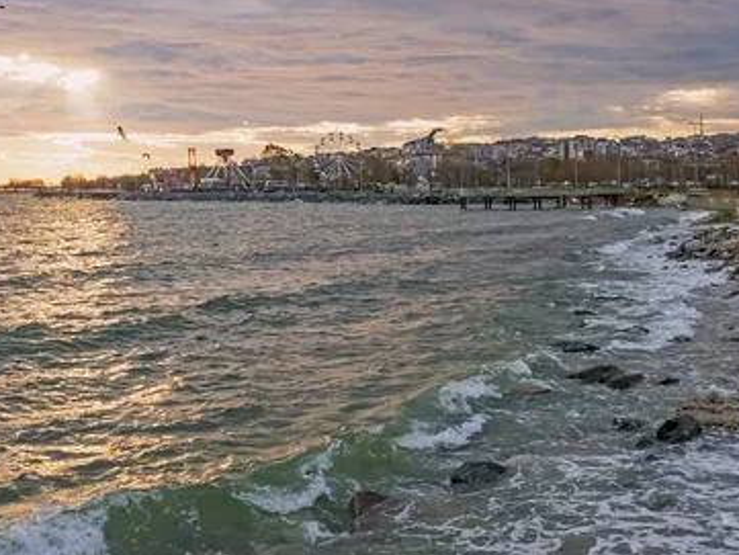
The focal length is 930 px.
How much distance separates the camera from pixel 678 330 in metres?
21.9

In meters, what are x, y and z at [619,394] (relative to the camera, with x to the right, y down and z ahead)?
(4.13, 1.93, 15.38)

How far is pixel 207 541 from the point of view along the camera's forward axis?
940cm

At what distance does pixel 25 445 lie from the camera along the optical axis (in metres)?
12.8

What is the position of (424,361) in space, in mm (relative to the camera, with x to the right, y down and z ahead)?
(1136, 1735, 19167)

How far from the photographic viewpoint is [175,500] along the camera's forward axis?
33.3 ft

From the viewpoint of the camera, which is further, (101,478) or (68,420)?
(68,420)

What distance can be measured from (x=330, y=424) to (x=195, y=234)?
67.2 metres

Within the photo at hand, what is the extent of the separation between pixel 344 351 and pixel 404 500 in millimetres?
10189

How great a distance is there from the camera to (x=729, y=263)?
39.5m

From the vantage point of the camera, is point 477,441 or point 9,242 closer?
point 477,441

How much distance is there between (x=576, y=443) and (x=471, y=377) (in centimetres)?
416

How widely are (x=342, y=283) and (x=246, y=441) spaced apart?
22.7m

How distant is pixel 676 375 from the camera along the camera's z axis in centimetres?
1667

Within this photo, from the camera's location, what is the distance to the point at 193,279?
126ft

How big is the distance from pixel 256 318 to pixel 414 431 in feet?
43.9

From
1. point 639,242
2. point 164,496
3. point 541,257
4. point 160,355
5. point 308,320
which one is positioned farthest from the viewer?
point 639,242

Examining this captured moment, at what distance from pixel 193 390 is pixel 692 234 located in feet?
167

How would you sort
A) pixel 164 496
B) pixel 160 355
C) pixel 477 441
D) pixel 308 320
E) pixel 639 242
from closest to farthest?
pixel 164 496, pixel 477 441, pixel 160 355, pixel 308 320, pixel 639 242

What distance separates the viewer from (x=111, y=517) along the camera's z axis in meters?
9.60

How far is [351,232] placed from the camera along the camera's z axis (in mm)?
77974

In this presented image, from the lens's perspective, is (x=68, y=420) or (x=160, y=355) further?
(x=160, y=355)

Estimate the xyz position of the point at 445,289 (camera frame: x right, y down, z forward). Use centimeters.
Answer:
(273, 46, 3368)
